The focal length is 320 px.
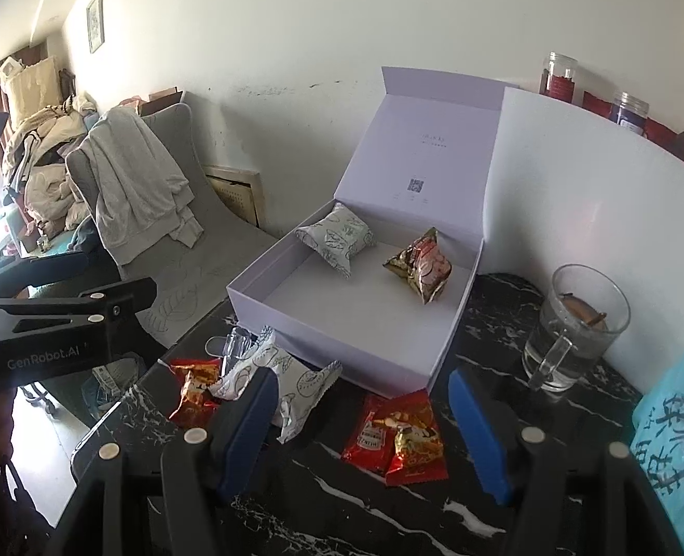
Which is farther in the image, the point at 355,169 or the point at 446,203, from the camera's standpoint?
the point at 355,169

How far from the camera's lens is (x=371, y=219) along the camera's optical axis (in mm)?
450

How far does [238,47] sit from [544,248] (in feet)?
2.972

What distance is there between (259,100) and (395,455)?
892 mm

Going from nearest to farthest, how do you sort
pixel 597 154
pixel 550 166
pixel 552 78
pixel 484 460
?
pixel 484 460
pixel 597 154
pixel 550 166
pixel 552 78

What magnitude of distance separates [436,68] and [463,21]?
0.388 feet

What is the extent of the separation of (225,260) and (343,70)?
0.615m

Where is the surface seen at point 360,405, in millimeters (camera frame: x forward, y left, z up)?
(279, -16, -118)

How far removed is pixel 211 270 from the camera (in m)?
0.876

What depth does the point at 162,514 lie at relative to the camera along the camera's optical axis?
0.190m

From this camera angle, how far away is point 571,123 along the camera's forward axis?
24.4 centimetres

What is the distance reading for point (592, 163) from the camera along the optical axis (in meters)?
0.242

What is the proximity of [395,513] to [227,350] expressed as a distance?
0.727 ft

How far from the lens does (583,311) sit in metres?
0.248

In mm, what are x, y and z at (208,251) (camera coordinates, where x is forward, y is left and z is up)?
(914, 409, 82)

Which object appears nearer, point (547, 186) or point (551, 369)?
point (551, 369)

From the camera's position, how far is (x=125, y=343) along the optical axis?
87.3 centimetres

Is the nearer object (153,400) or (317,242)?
(153,400)

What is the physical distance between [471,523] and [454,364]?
164 mm

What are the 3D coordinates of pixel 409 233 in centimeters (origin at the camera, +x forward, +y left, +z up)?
(43.0, -9.3, 6.2)

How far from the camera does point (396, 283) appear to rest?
39.7cm

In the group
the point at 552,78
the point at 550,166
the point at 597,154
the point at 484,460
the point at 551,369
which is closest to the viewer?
the point at 484,460

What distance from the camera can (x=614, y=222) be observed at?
0.239m
